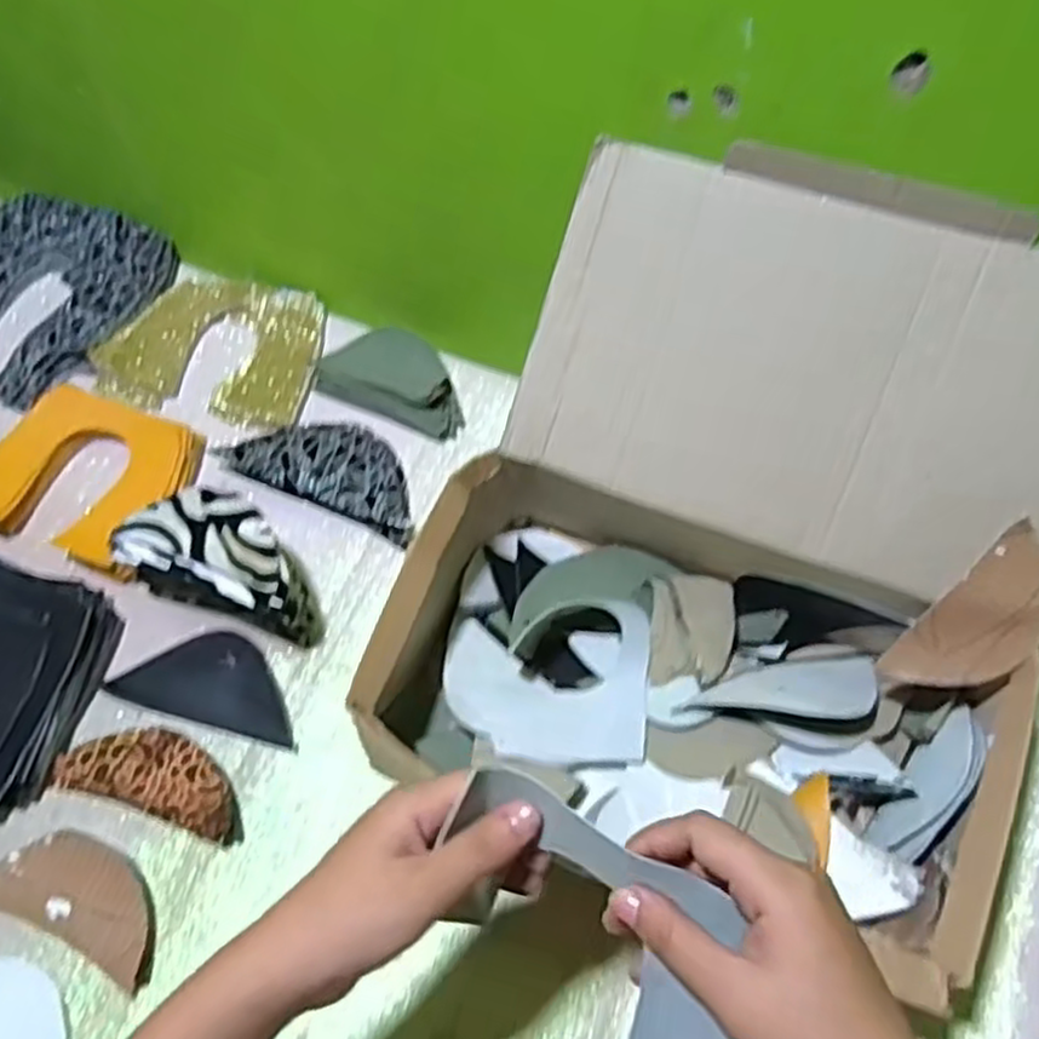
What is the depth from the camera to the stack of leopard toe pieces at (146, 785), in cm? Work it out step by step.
Edges: (55, 763), (241, 829)
True size parallel to the image plane ≈ 12.1 cm
Size in the image = √((241 − 55)² + (829 − 763)²) = 197 px
Focal length ≈ 880 px
Distance = focal length × true size ÷ size in the image = 880 × 12.1 ÷ 197 = 54.1 cm
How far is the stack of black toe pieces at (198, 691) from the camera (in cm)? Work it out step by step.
Edges: (103, 686), (294, 743)
True size parallel to the image plane ≈ 13.1 cm
Size in the image = √((294 − 103)² + (743 − 686)²) = 199 px
Distance = focal length × true size ÷ size in the image = 880 × 13.1 ÷ 199 = 57.9 cm
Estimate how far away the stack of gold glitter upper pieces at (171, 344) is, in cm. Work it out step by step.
Edges: (96, 348), (311, 388)
True size parallel to the image plane ≈ 17.8 cm
Size in the image = √((311 − 96)² + (388 − 348)²) = 219 px
Distance = focal length × true size ÷ size in the image = 880 × 17.8 ÷ 219 = 71.5 cm
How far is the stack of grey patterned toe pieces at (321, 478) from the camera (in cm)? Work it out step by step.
Edges: (215, 448), (411, 537)
True size parallel to the image plane ≈ 16.0 cm
Size in the image = √((411 − 215)² + (537 − 448)²) = 215 px
Distance = focal length × true size ÷ size in the image = 880 × 16.0 ÷ 215 = 65.5 cm
